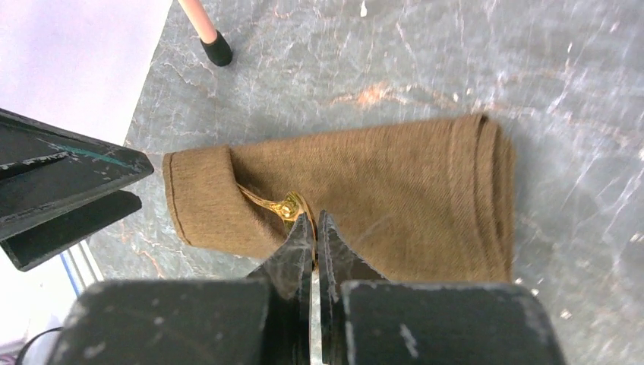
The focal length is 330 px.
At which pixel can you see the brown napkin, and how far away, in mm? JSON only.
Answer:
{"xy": [395, 190], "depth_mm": 167}

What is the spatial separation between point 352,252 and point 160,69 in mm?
336

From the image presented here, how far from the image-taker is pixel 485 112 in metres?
0.165

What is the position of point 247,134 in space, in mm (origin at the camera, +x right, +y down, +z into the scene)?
(-58, -40, 264)

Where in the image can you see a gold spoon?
(287, 204)

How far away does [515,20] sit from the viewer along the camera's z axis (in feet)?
0.523

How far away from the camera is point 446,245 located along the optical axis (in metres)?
0.155

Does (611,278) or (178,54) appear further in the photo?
(178,54)

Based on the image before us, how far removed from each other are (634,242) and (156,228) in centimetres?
35.8

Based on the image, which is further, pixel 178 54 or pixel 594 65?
pixel 178 54

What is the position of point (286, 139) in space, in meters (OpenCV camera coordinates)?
(-0.022, -0.029, 0.214)

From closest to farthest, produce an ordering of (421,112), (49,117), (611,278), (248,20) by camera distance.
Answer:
(611,278) → (421,112) → (248,20) → (49,117)

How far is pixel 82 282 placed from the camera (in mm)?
428

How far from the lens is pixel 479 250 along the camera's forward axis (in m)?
0.146

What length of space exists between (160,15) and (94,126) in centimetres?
17.8

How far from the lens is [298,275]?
0.080m

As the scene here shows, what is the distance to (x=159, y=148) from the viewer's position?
338mm

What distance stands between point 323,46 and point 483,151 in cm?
13.3

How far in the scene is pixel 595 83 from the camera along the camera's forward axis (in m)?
0.141
